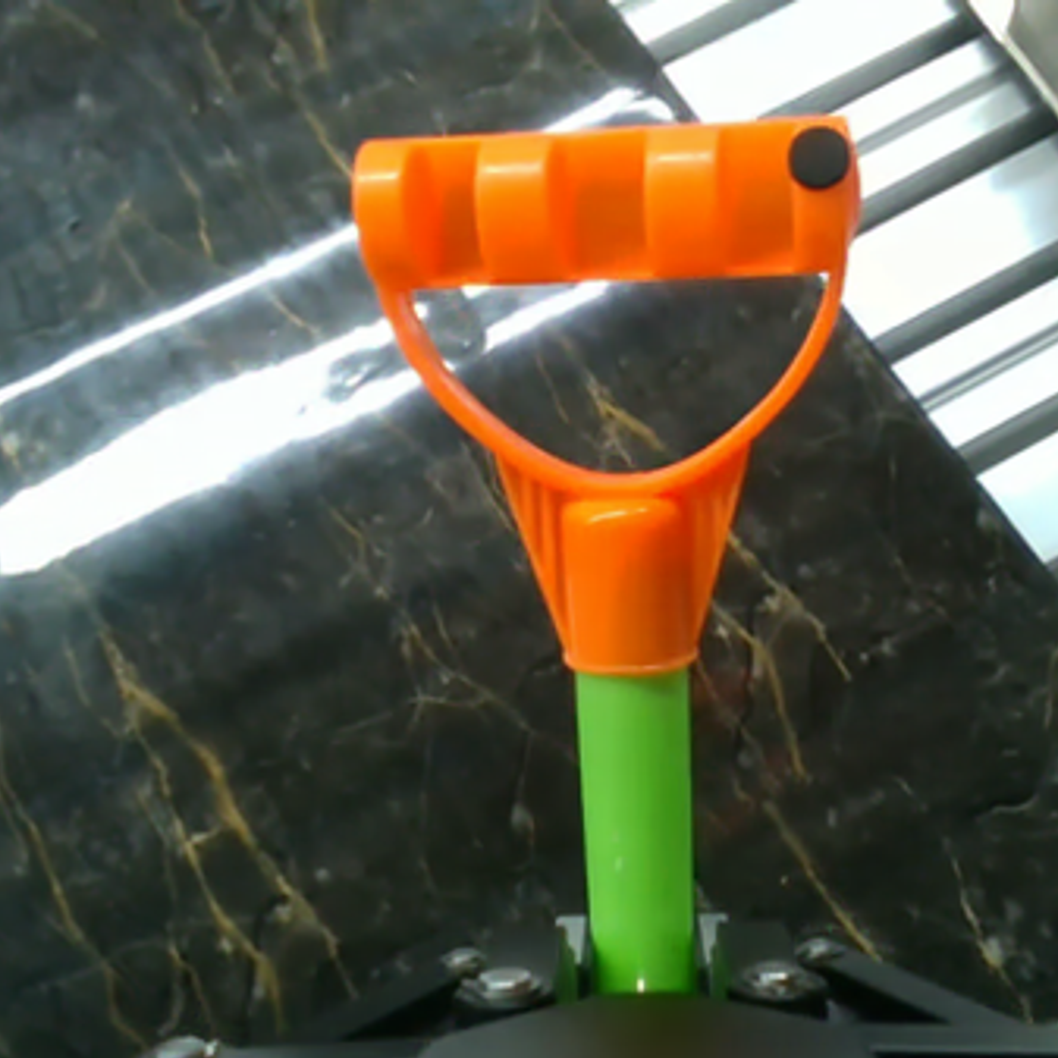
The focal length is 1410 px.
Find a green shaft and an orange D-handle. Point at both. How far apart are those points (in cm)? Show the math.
Green shaft: pixel (638, 899), depth ≈ 15.4 cm
Orange D-handle: pixel (660, 202), depth ≈ 14.1 cm
Difference in the image plane ≈ 7.2 cm
Depth difference = 15.4 - 14.1 = 1.3 cm
Straight-line distance = sqrt(difference in the image plane^2 + depth difference^2) = sqrt(7.2^2 + 1.3^2) = 7.3 cm
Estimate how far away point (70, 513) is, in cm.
39.1
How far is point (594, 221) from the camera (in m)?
0.144
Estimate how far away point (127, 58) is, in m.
0.437
